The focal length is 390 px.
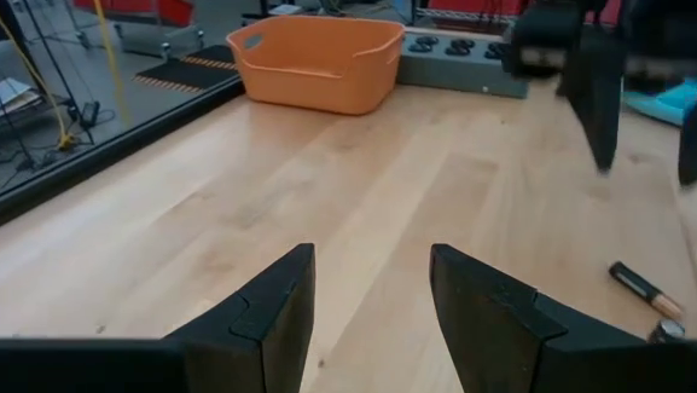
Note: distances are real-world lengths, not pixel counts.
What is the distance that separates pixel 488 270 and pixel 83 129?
288.4cm

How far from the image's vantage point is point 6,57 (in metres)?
2.506

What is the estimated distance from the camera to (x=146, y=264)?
0.279 m

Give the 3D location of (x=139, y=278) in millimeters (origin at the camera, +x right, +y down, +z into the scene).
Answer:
(-145, 57, 267)

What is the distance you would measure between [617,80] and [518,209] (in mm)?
117

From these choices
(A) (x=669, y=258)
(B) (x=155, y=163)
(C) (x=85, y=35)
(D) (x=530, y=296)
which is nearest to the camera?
(D) (x=530, y=296)

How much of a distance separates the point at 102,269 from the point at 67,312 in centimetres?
3.8

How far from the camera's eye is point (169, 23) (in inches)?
134.26

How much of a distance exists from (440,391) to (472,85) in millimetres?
415

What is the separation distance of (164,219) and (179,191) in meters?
0.040

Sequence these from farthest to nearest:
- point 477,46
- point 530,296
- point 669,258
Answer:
point 477,46
point 669,258
point 530,296

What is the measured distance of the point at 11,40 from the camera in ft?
7.884

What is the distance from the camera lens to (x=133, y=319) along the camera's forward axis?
0.240m

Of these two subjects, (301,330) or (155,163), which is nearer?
(301,330)

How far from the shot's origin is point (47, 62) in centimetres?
291.6

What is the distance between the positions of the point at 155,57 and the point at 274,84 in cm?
369.0

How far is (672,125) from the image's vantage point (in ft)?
1.414

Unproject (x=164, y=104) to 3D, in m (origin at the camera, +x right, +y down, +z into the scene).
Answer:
(-1.285, -0.641, 2.697)

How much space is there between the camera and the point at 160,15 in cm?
332.6

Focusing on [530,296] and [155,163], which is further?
[155,163]

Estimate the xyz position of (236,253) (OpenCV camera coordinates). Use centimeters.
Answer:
(-8.3, 4.2, 28.6)

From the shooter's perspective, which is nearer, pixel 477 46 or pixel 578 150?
pixel 578 150

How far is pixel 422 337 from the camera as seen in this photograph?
226mm
